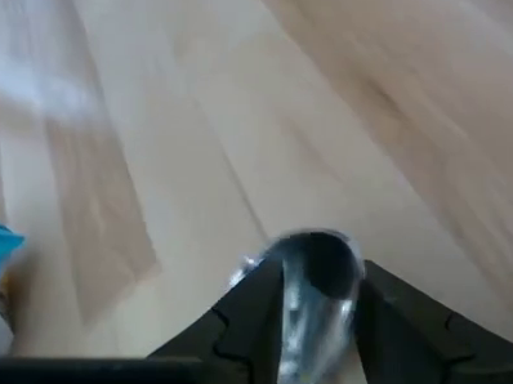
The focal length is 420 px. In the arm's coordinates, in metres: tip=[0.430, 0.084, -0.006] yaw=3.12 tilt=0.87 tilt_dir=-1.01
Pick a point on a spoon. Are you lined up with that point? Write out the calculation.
Spoon: at (309, 298)
Going straight down, the gripper lands at: (320, 274)
Error right in the picture ~ -0.001 m
Error up in the picture ~ -0.006 m
Picture right, in the arm's axes = (cos(yaw), sin(yaw)) = (cos(3.12), sin(3.12)) = (-1.000, 0.022)
Picture up, in the arm's axes = (-sin(yaw), cos(yaw)) = (-0.022, -1.000)
Move = error right * picture right + error up * picture up = -0.001 * (-1.000, 0.022) + (-0.006) * (-0.022, -1.000) = (0.001, 0.006) m
Target = tip + move = (0.430, 0.084) + (0.001, 0.006) = (0.431, 0.090) m
Length of the move = sqrt(0.001**2 + 0.006**2) = 0.006 m
Lined up (within 0.02 m)? 0.006 < 0.02, so yes
